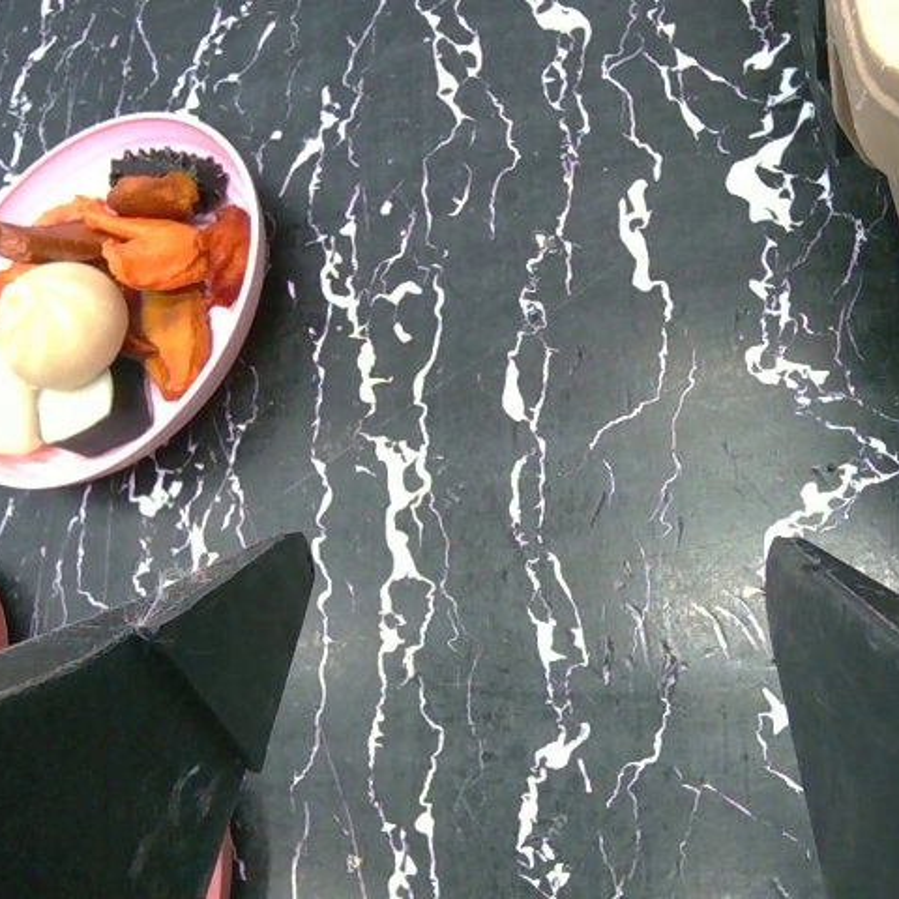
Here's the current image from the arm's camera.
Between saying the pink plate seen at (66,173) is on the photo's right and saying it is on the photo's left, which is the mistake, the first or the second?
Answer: the first
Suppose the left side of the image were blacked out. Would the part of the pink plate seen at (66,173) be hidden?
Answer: yes
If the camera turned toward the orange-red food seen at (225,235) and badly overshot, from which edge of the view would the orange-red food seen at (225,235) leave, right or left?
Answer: right
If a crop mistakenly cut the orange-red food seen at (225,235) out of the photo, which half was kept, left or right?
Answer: right
